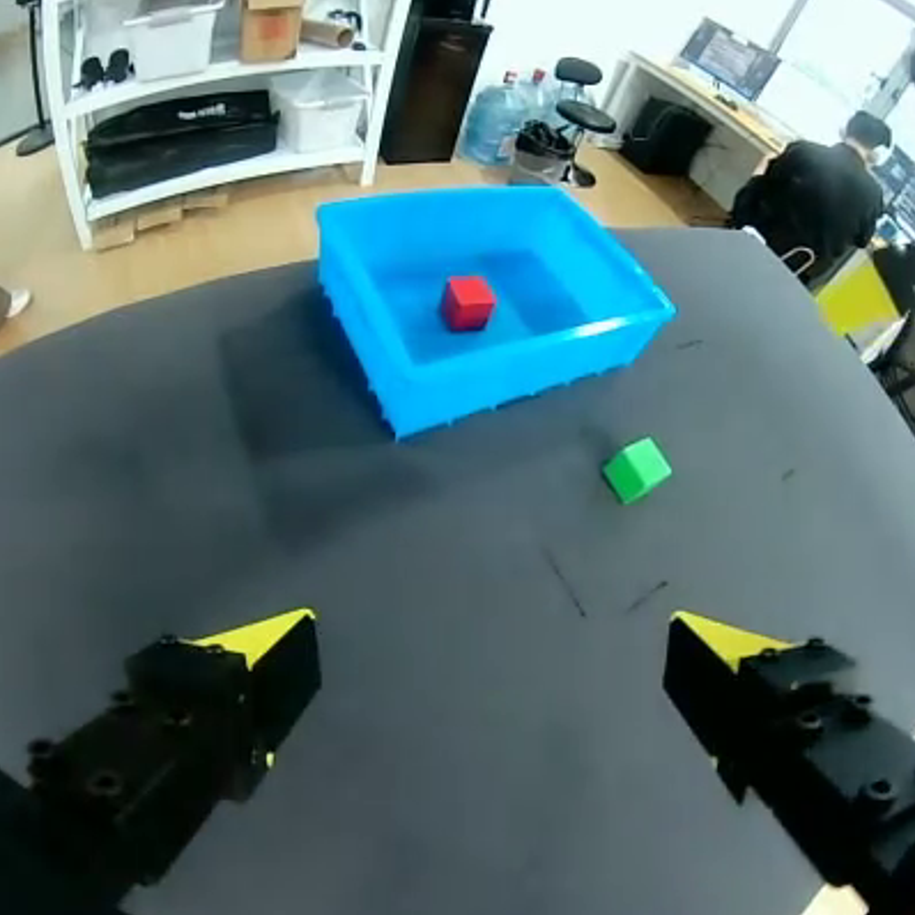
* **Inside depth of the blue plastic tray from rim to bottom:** 6.8 centimetres
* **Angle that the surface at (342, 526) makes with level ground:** 0 degrees
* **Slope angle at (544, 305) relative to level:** 1 degree
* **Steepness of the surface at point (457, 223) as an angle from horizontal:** 85 degrees
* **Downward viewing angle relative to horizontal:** 58 degrees
